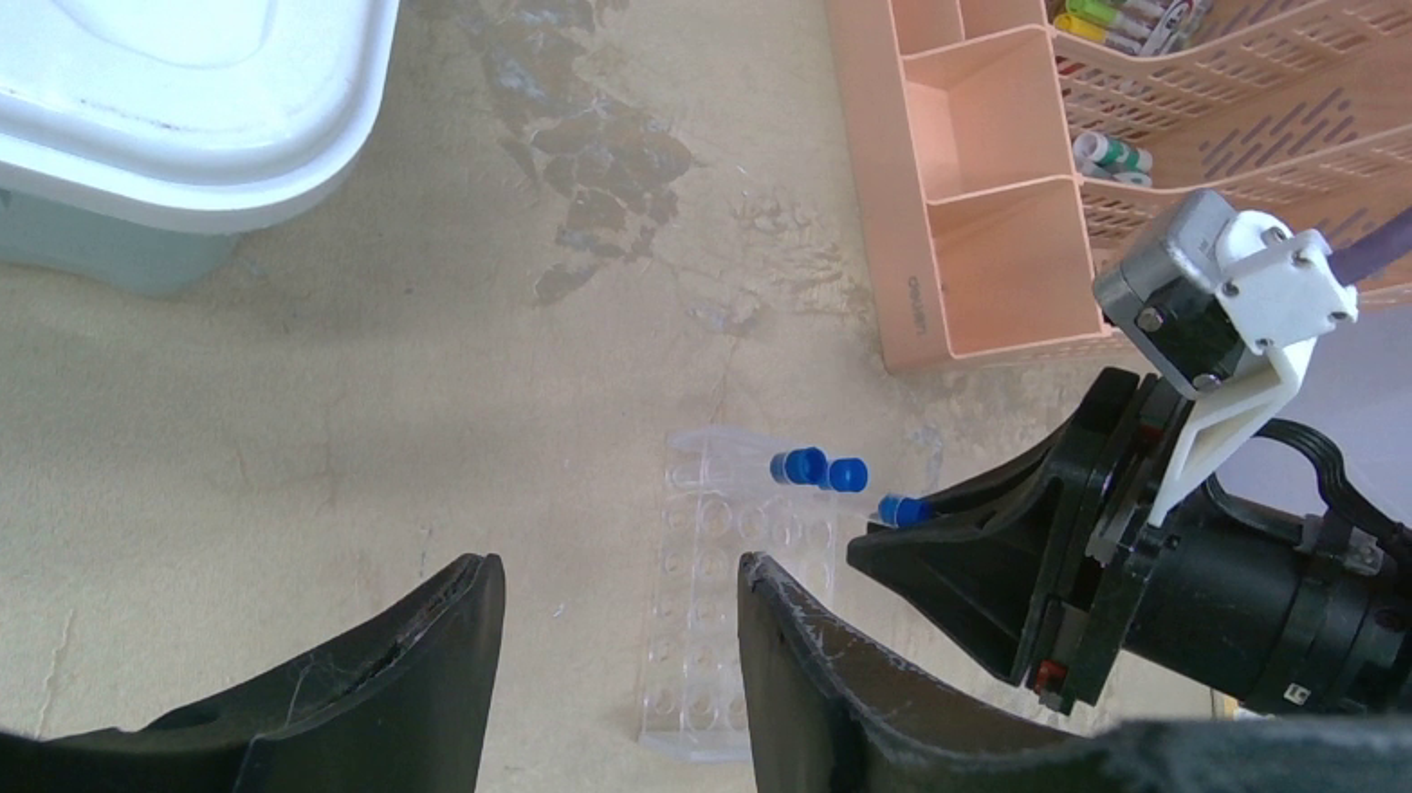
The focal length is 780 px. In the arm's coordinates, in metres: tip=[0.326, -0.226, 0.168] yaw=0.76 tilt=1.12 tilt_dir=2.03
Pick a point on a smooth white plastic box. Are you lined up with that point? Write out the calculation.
Smooth white plastic box: at (114, 130)
Where the gripper would land if lowered straight down: (405, 584)
Gap right in the picture ~ -0.087 m
Gap up in the picture ~ 0.062 m
Picture right, in the arm's axes = (cos(yaw), sin(yaw)) = (cos(0.76), sin(0.76)) = (0.725, 0.689)
Picture up, in the arm's axes = (-sin(yaw), cos(yaw)) = (-0.689, 0.725)
Move = gap right * picture right + gap up * picture up = -0.087 * (0.725, 0.689) + 0.062 * (-0.689, 0.725) = (-0.106, -0.015) m
Goal = tip + move = (0.326, -0.226) + (-0.106, -0.015) = (0.220, -0.241) m
Length of the move = sqrt((-0.106)**2 + (-0.015)**2) = 0.107 m
Lined up (within 0.02 m)? 0.107 >= 0.02, so no
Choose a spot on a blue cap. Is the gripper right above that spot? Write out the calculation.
Blue cap: at (797, 467)
Where the gripper would land if lowered straight down: (405, 584)
Gap right in the picture ~ 0.121 m
Gap up in the picture ~ 0.043 m
Picture right, in the arm's axes = (cos(yaw), sin(yaw)) = (cos(0.76), sin(0.76)) = (0.725, 0.689)
Picture up, in the arm's axes = (-sin(yaw), cos(yaw)) = (-0.689, 0.725)
Move = gap right * picture right + gap up * picture up = 0.121 * (0.725, 0.689) + 0.043 * (-0.689, 0.725) = (0.058, 0.115) m
Goal = tip + move = (0.326, -0.226) + (0.058, 0.115) = (0.384, -0.111) m
Length of the move = sqrt(0.058**2 + 0.115**2) = 0.129 m
Lined up (within 0.02 m)? 0.129 >= 0.02, so no
